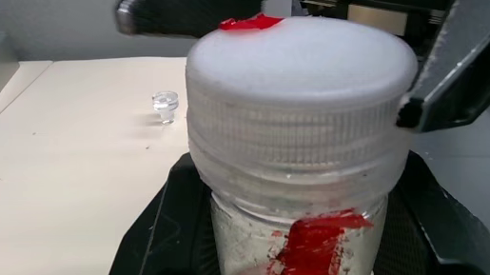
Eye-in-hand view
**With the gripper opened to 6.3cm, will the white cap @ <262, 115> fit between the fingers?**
Yes

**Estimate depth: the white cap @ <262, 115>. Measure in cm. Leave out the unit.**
5.2

